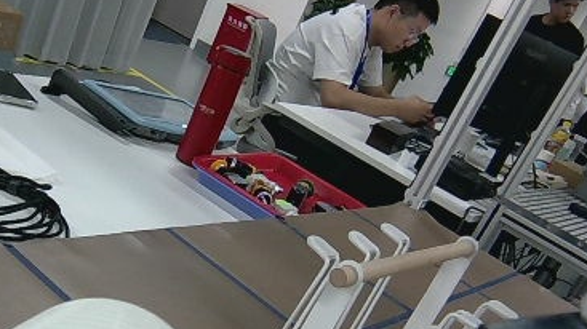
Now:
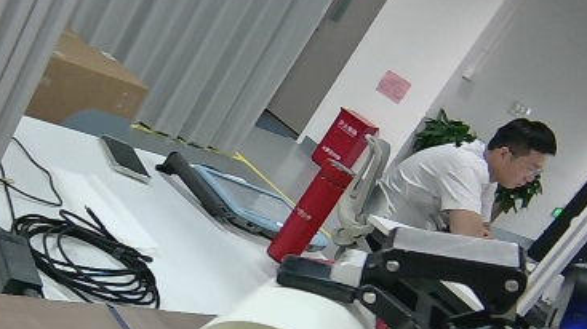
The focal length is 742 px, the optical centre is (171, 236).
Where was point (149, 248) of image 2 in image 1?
[47, 175]
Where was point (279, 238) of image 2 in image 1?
[185, 141]
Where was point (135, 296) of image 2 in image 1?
[39, 229]
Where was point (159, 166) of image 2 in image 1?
[44, 89]
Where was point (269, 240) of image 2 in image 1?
[176, 144]
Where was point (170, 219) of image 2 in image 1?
[66, 142]
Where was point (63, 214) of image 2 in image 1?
out of view
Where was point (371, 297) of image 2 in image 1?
moved
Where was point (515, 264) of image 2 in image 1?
moved
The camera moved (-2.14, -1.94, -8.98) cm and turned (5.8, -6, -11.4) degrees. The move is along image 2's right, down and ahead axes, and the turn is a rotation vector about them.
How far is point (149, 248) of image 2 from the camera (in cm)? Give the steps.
Same point in image 1: (47, 175)
Lens distortion: small
Corrected for the turn = (47, 175) rotated by (-5.8, 6, 11.4) degrees = (133, 235)
Shift in x = 133 - 149 = -16 px
Pixels from centre = 133 - 171 = -38 px
Depth = (focal length · move right - pixels from centre · move ahead) / shift = (742 · (-2.14) - (-38) · (-8.98)) / (-16) = (-1587.88 - 341.24) / (-16) = -1929.12 / (-16) = 120.6 cm
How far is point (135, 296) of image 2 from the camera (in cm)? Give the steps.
Same point in image 1: (39, 229)
Lens distortion: small
Corrected for the turn = (39, 229) rotated by (-5.8, 6, 11.4) degrees = (114, 285)
Shift in x = 114 - 135 = -21 px
Pixels from centre = 114 - 171 = -57 px
Depth = (focal length · move right - pixels from centre · move ahead) / shift = (742 · (-2.14) - (-57) · (-8.98)) / (-21) = (-1587.88 - 511.86) / (-21) = -2099.74 / (-21) = 100.0 cm
